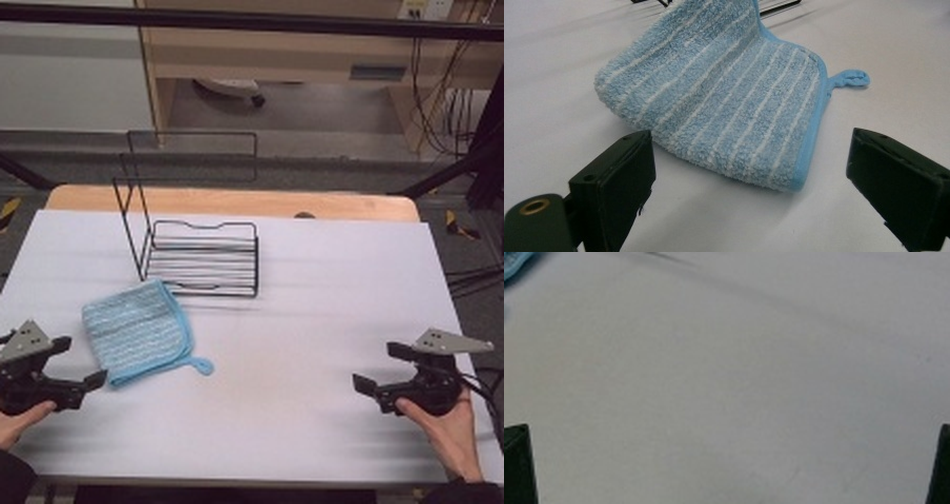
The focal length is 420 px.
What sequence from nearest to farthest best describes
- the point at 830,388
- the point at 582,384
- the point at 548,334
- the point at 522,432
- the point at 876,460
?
1. the point at 522,432
2. the point at 876,460
3. the point at 830,388
4. the point at 582,384
5. the point at 548,334

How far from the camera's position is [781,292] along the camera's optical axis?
9.63 inches

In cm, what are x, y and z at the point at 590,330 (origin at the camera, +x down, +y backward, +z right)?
(-2.8, -25.1, -8.4)

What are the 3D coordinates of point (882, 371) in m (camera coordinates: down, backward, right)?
(-0.003, -0.192, 0.069)

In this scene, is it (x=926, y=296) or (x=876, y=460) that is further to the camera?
(x=926, y=296)

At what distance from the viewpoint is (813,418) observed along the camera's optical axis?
0.179 m

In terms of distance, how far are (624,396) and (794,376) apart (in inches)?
3.31

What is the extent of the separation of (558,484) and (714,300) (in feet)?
0.449

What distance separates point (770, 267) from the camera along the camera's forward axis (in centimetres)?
26.4

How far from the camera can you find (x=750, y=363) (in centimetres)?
20.8

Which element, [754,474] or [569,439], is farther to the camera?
[569,439]

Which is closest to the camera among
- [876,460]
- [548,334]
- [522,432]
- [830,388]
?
[522,432]

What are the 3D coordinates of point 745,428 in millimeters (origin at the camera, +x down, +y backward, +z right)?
(22, -181, 8)

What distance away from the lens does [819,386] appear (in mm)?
192

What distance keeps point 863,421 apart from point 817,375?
0.106ft

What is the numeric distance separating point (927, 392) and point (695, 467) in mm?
102

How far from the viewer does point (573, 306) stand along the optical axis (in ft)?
0.897

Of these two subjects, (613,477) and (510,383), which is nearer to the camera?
(613,477)

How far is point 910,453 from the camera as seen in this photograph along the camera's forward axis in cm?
16.1

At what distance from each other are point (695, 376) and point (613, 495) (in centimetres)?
7.2

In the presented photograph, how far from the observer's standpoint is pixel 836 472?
16.0 cm

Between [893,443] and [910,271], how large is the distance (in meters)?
0.116

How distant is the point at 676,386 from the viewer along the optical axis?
20.6 centimetres
